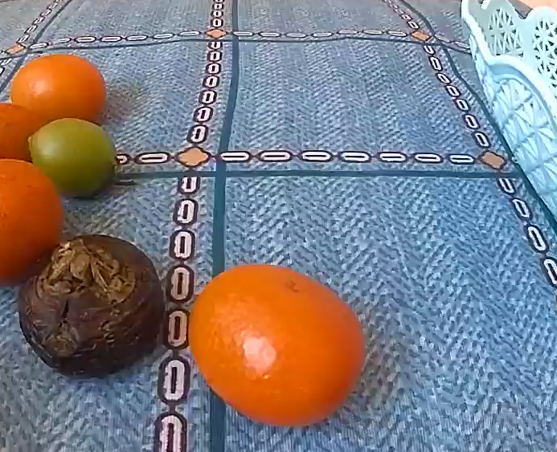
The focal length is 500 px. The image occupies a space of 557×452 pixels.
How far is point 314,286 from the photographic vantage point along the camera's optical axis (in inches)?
4.48

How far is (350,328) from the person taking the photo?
0.354 ft

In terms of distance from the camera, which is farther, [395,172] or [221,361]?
[395,172]

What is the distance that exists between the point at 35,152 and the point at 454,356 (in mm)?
149

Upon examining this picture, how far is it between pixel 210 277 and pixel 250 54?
16.1cm

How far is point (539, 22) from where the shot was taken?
0.216 meters

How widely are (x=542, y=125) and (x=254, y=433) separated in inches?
4.34

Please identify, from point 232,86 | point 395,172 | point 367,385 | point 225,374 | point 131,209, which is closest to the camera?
point 225,374

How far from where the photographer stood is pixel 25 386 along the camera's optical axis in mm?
113

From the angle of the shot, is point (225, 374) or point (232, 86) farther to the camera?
point (232, 86)

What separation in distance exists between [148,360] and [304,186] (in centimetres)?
8.7

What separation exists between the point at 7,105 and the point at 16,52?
0.137 m

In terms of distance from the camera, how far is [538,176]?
0.469 feet

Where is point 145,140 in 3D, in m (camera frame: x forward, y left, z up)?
(0.197, 0.053, 0.036)

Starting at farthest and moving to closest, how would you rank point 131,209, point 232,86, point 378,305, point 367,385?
1. point 232,86
2. point 131,209
3. point 378,305
4. point 367,385

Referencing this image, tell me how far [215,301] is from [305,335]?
22 millimetres

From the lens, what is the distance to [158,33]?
0.932 feet

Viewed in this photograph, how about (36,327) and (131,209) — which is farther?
(131,209)

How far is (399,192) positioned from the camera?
181 millimetres

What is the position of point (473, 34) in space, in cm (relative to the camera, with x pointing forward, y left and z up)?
(14.2, -6.2, 6.3)

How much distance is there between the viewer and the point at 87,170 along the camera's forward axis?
0.159 metres

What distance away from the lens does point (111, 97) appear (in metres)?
0.223

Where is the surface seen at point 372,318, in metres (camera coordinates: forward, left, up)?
(0.140, -0.028, -0.026)
